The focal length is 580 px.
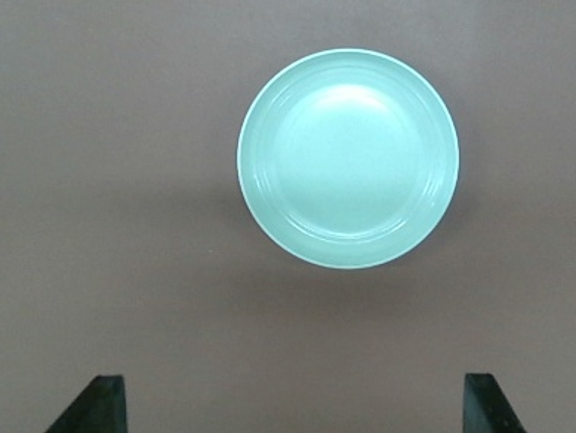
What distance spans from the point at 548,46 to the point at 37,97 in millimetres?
474

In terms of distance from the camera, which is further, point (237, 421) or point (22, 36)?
point (237, 421)

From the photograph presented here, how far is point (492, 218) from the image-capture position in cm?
53.2

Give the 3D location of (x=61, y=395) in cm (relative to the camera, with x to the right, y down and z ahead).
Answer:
(-22.6, 17.8, 60.7)

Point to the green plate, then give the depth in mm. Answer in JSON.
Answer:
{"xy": [348, 157], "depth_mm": 527}

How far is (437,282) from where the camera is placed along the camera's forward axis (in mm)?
550

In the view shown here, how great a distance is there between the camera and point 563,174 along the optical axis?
0.52 metres

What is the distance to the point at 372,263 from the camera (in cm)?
52.8

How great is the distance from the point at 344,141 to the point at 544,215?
0.20m

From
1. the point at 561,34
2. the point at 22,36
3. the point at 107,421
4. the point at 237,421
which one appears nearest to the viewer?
the point at 107,421

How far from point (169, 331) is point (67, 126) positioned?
219 mm

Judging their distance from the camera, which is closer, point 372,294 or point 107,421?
point 107,421

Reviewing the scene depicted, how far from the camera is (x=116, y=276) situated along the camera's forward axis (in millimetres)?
575

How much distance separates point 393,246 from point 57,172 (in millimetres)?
324

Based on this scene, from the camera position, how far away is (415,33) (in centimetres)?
50.3

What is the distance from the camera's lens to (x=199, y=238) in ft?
1.84

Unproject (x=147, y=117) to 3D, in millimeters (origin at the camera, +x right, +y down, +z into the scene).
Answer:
(-130, -92, 539)

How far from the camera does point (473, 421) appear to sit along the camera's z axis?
142mm
